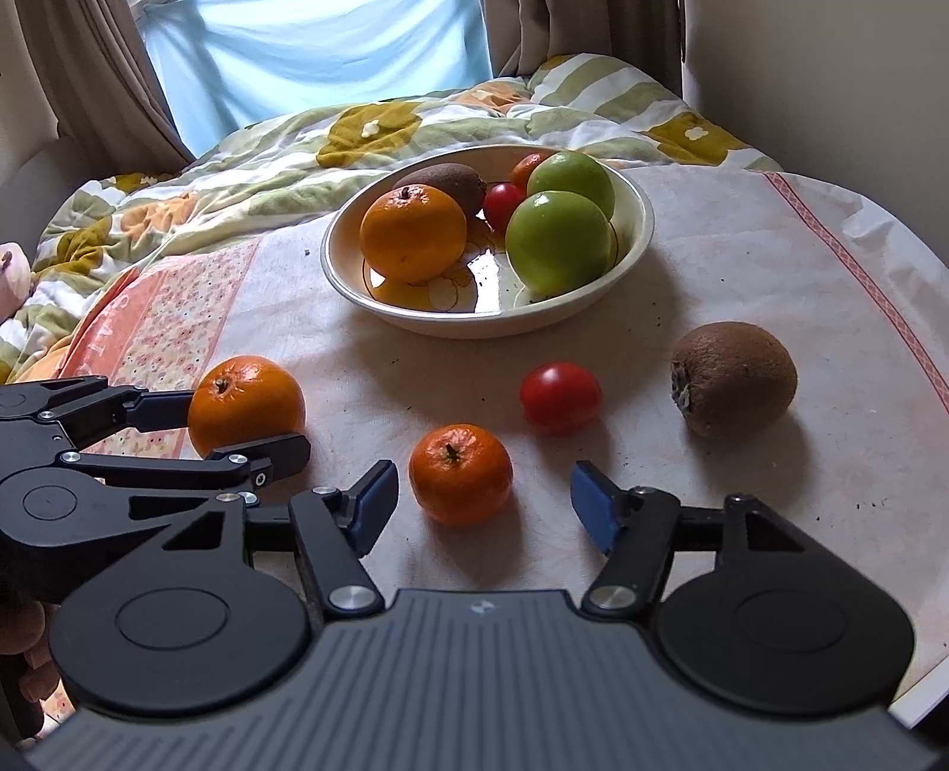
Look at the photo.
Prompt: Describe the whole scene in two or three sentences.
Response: Two dark grippers with blue-padded fingers reach over a cloth-covered table, one of them at an orange citrus fruit on the left. Another orange citrus fruit, a small red tomato and a brown kiwi lie on the cloth, with a bowl of mixed fruit behind them. Patterned bedding and a window covered with light blue fabric are in the background.

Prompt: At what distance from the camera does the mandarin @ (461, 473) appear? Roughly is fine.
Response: Looks like 0.15 m.

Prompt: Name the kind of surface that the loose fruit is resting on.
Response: The loose fruit is resting on a table covered with a pale cloth.

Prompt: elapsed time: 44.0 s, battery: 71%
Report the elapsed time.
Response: 44.0 s

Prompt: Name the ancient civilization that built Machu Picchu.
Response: Machu Picchu was built by the Inca.

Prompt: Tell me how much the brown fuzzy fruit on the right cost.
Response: I can't tell what it cost from a photo.

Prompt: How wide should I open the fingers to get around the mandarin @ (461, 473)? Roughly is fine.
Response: About 0.04 m across.

